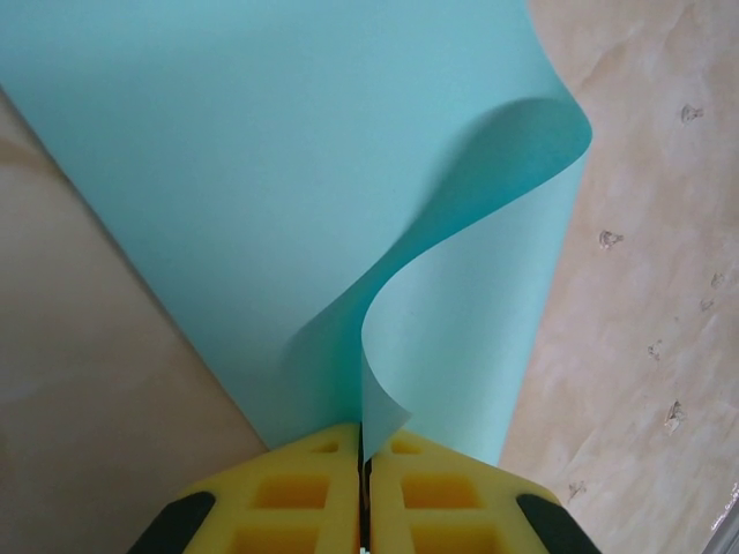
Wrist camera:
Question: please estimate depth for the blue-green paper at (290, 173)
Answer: About 7.5 centimetres

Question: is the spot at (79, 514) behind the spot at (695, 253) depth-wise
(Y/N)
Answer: N

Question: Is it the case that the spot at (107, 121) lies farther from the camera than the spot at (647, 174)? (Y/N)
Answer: N

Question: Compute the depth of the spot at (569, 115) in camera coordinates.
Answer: About 10.8 centimetres

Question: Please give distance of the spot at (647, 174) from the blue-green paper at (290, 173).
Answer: About 11.6 centimetres

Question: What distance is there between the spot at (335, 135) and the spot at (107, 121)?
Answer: About 3.5 centimetres

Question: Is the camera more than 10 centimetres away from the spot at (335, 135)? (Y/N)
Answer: N

